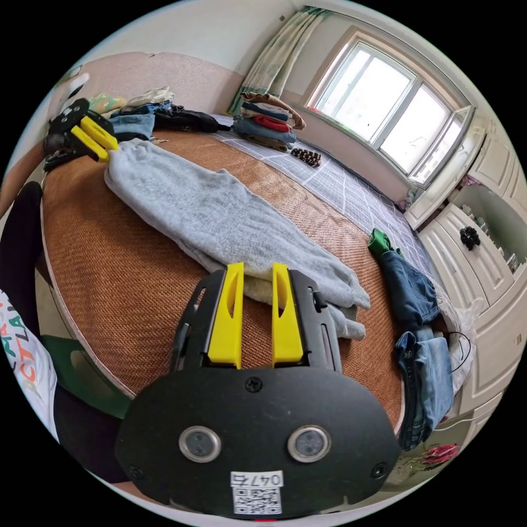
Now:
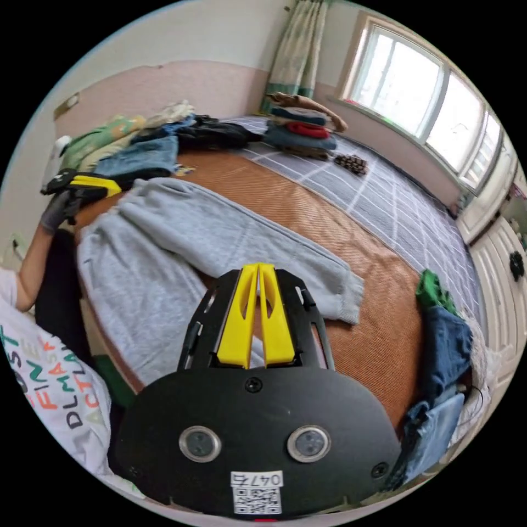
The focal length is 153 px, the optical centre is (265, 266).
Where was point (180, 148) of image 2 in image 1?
[155, 126]
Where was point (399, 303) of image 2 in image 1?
[355, 249]
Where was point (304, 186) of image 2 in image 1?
[265, 163]
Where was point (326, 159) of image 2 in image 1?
[284, 151]
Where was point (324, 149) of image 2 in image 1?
[283, 142]
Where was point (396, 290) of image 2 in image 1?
[350, 240]
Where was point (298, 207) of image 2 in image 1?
[259, 173]
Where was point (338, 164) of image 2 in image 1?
[295, 156]
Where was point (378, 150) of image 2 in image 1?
[332, 152]
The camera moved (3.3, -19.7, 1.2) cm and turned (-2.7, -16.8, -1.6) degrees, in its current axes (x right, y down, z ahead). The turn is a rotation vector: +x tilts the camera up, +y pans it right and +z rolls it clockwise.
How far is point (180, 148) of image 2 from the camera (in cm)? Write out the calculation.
Same point in image 1: (155, 126)
Lens distortion: too large to triangulate
Depth ≈ 63.8 cm
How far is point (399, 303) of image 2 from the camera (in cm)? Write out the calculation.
Same point in image 1: (355, 249)
Lens distortion: too large to triangulate
Depth ≈ 38.7 cm
